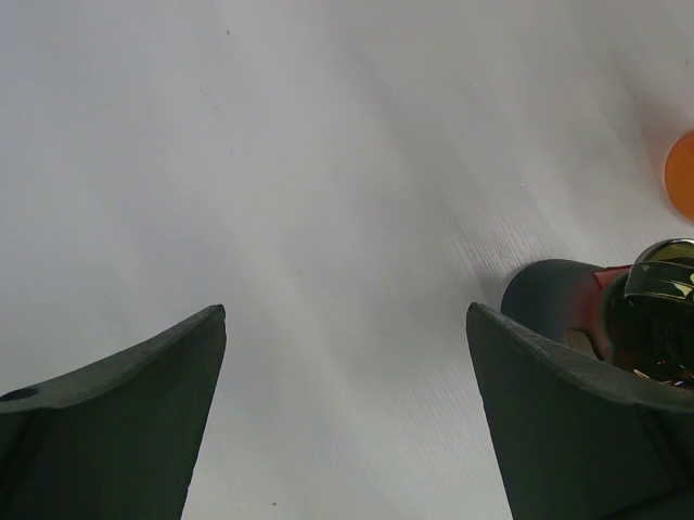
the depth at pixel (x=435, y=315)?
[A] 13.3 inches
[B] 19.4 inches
[A]

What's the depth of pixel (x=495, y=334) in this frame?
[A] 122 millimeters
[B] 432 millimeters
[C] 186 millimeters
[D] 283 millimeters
[A]

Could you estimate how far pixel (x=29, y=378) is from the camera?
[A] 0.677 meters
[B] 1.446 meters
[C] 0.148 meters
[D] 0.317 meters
[D]

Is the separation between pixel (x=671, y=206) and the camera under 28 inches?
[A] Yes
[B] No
[A]

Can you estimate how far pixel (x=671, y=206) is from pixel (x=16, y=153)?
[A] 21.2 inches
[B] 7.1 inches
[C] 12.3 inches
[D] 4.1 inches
[A]

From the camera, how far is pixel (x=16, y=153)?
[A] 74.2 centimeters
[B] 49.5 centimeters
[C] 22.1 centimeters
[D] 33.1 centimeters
[D]

